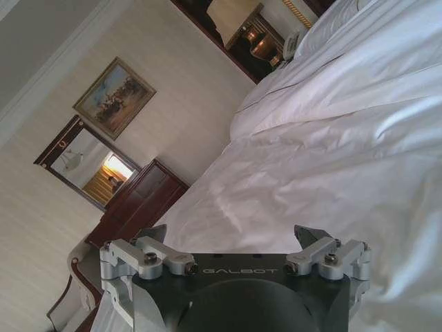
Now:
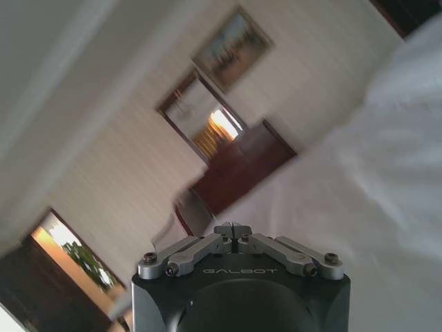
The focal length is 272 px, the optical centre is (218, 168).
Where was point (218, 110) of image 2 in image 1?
[110, 155]
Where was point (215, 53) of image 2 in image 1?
[99, 101]
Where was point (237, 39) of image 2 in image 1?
[119, 87]
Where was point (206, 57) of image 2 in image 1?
[90, 106]
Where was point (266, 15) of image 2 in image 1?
[145, 66]
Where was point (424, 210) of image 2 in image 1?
[248, 215]
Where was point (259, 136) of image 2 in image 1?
[153, 175]
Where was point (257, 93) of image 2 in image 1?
[146, 136]
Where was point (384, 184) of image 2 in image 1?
[231, 202]
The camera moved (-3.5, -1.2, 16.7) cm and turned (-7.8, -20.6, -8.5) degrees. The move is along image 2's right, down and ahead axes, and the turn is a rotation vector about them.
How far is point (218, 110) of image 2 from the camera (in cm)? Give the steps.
In image 1: (110, 155)
Lens distortion: small
Without the rotation = (110, 155) rotated by (7.8, 20.6, 8.5) degrees = (217, 111)
Disparity in x = 217 - 218 = -1 px, too small to triangulate
Estimated depth ≈ 329.0 cm
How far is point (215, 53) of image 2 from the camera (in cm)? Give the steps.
In image 1: (99, 101)
Lens distortion: small
Without the rotation = (99, 101) rotated by (7.8, 20.6, 8.5) degrees = (214, 58)
Disparity in y = 58 - 53 = 5 px, too small to triangulate
Estimated depth ≈ 318.0 cm
